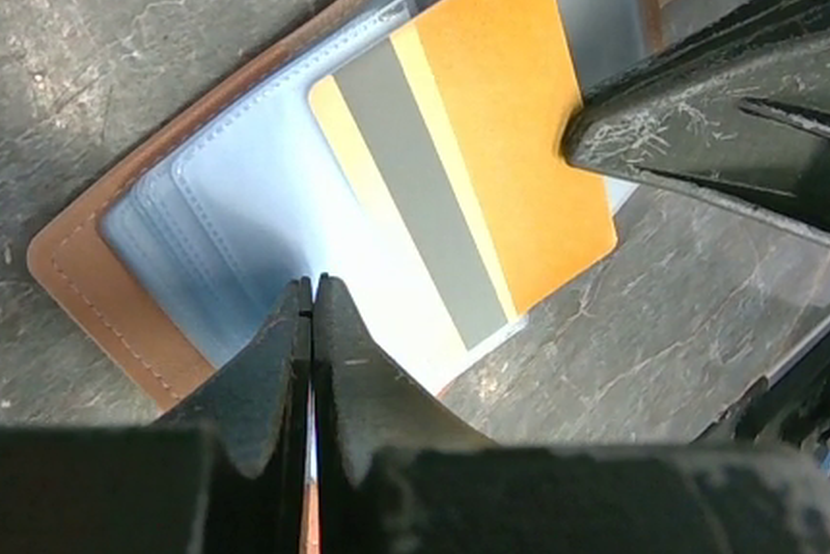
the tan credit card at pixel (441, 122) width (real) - 2 inches
